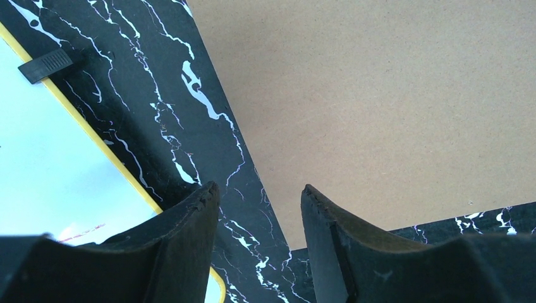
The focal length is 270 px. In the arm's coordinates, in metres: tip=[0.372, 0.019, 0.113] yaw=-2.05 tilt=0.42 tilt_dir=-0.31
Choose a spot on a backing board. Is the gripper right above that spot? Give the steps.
Backing board: pixel (379, 95)
Spot straight below the gripper: (267, 127)
Error right in the picture ≈ 0.086 m
Error up in the picture ≈ 0.030 m
Picture right, in the arm's axes = (cos(yaw), sin(yaw)) = (cos(-2.05), sin(-2.05)) = (-0.461, -0.887)
Picture up, in the arm's axes = (-sin(yaw), cos(yaw)) = (0.887, -0.461)
Move = error right · picture right + error up · picture up = 0.086 · (-0.461, -0.887) + 0.030 · (0.887, -0.461) = (-0.013, -0.090) m
Target = tip + move = (0.372, 0.019) + (-0.013, -0.090) = (0.359, -0.071) m
Distance to move = √((-0.013)² + (-0.090)²) = 0.091 m
Lined up (within 0.02 m)? 0.091 ≥ 0.02, so no
